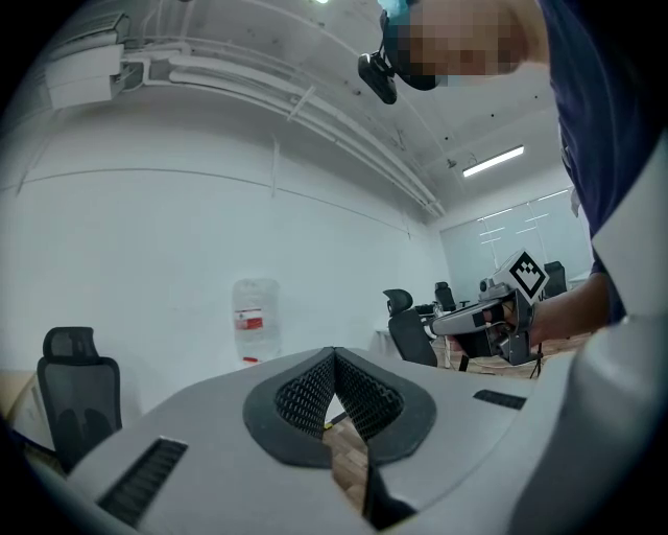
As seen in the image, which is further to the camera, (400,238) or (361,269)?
(400,238)

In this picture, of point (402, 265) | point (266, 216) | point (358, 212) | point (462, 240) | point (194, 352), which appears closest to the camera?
point (194, 352)

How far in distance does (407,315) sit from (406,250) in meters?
1.625

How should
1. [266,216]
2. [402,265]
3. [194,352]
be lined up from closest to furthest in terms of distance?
[194,352] < [266,216] < [402,265]

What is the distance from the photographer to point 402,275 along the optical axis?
2.146 m

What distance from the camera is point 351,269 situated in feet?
5.160

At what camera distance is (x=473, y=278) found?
2.731m

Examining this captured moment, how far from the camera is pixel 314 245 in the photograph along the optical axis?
1372 millimetres

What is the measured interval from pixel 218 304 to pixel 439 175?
434.6cm

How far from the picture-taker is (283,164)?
1.327 meters

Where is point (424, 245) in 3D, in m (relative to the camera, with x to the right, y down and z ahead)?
(1.848, -0.493, 2.919)

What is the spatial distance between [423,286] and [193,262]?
3.018m

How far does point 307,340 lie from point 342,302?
1.532ft

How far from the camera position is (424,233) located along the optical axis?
3.057m

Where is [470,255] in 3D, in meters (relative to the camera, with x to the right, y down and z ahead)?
(2.961, -0.300, 2.772)

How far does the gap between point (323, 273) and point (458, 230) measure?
3397 mm

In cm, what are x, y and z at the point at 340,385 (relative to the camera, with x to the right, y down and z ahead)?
(0.5, 7.6, 9.0)

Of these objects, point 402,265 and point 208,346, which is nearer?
point 208,346

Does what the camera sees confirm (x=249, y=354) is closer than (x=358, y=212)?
Yes

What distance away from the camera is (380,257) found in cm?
190.1

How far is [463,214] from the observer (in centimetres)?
280.7

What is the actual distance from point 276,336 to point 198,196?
1095 mm

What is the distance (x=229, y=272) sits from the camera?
93.1 centimetres
